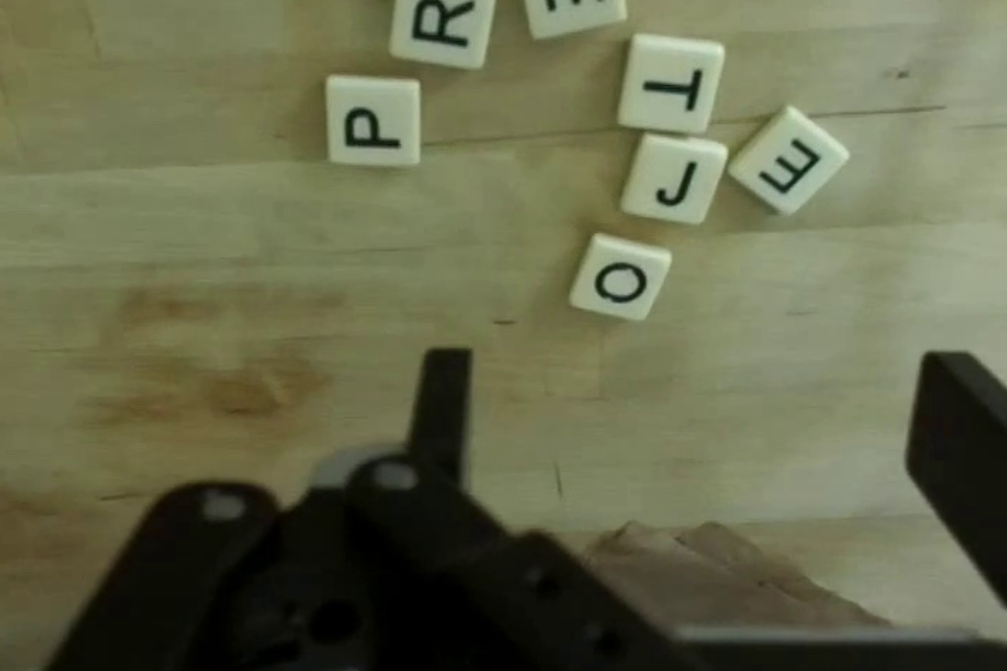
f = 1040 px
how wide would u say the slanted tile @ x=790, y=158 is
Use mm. roughly 19mm
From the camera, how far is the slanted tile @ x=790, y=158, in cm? roughly 21.7cm
